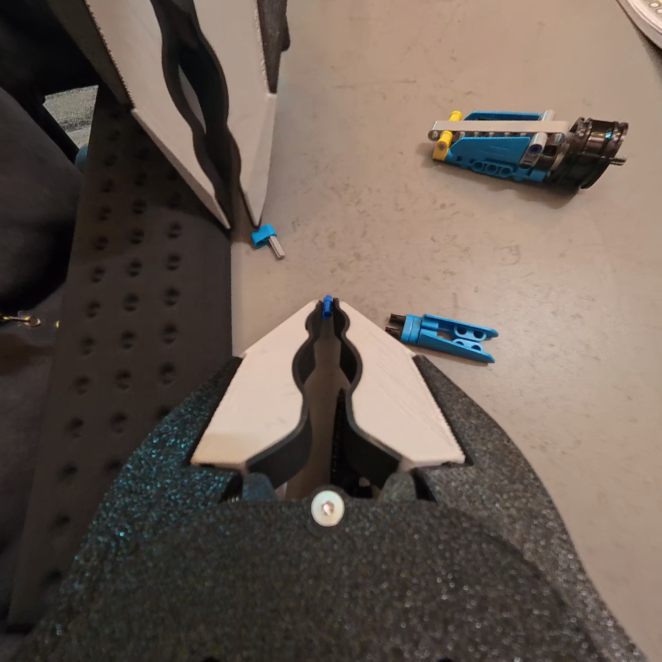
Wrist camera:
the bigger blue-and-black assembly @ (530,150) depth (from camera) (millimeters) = 150
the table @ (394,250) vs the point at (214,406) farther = table @ (394,250)
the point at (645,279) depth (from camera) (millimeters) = 145
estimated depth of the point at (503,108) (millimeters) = 184
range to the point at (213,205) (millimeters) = 155
